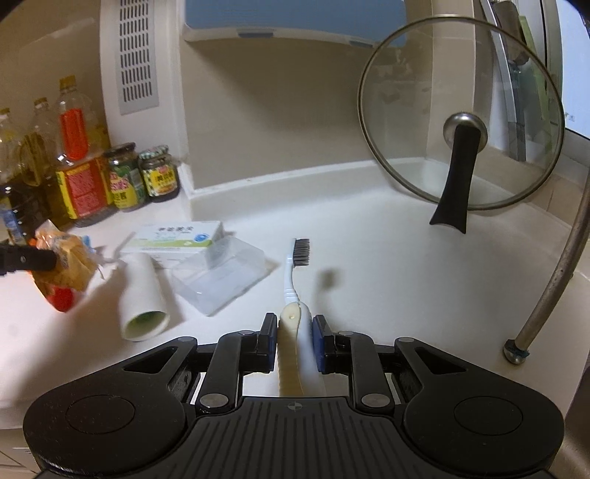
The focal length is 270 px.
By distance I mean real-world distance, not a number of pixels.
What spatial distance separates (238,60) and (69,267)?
30.3 centimetres

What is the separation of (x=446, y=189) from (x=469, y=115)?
0.375 feet

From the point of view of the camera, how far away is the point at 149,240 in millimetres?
310

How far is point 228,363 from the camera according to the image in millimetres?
74

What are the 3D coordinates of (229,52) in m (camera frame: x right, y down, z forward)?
(-0.079, -0.255, 0.271)

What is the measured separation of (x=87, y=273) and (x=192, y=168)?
197 mm

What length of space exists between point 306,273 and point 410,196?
296 mm

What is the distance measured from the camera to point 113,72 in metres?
0.357

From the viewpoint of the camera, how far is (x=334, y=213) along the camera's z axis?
0.409m

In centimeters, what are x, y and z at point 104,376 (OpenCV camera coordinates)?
(-5.1, 3.3, 5.7)

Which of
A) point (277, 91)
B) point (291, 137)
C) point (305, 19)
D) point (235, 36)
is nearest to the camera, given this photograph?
point (305, 19)

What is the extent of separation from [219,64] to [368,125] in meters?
0.258

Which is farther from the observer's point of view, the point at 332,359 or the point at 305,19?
the point at 305,19

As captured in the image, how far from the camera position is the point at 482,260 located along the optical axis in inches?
11.76

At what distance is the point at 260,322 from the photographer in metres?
0.236

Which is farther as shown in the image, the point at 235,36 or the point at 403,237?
the point at 403,237

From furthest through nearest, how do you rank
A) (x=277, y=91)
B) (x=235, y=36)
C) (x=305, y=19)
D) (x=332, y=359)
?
(x=277, y=91), (x=235, y=36), (x=305, y=19), (x=332, y=359)

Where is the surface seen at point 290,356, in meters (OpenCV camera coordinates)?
(-0.001, 0.045, 0.118)

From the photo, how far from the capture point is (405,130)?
1.514ft

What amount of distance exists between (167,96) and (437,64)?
0.543 m

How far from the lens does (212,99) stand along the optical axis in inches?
11.74

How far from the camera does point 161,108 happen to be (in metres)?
0.446

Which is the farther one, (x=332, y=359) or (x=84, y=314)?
(x=84, y=314)
